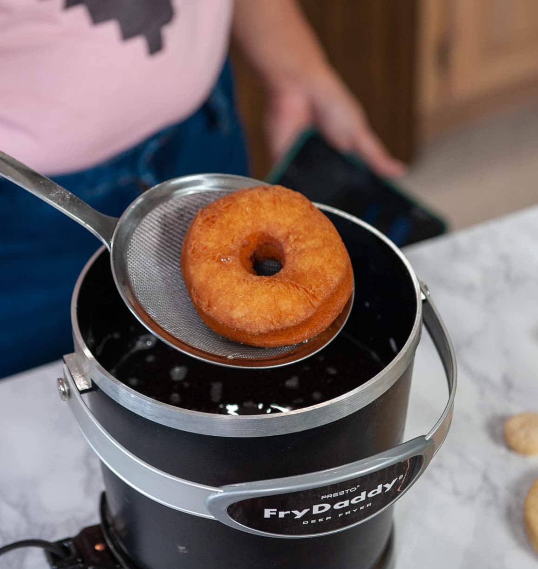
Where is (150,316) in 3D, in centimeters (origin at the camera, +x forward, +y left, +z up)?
(55, 9, -2)

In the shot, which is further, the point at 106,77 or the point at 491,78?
the point at 491,78

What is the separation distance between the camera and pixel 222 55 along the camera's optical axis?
3.31 feet

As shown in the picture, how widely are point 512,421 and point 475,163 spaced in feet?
6.10

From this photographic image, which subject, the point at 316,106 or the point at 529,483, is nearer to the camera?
the point at 529,483

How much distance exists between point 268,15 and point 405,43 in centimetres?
107

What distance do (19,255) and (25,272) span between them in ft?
0.09

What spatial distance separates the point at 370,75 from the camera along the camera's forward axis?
216 cm

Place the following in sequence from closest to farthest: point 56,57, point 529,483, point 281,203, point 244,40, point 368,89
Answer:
point 281,203 → point 529,483 → point 56,57 → point 244,40 → point 368,89

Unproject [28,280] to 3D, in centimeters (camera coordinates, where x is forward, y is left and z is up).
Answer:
(95, 32, 1)

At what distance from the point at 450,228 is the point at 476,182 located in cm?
38

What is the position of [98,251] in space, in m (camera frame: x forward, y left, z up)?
(0.58, 0.14, 0.03)

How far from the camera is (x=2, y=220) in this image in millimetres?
879

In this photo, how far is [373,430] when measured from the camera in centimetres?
48

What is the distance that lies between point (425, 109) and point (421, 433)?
186 cm

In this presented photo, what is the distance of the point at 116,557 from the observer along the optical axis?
1.91 feet

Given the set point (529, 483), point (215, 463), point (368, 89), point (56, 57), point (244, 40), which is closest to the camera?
point (215, 463)

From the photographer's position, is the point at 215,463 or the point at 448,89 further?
the point at 448,89

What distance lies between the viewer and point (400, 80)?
7.16 ft

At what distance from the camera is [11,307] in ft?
3.13

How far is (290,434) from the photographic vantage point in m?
0.43

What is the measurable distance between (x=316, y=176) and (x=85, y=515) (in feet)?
1.83

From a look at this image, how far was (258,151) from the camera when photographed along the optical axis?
2125 mm
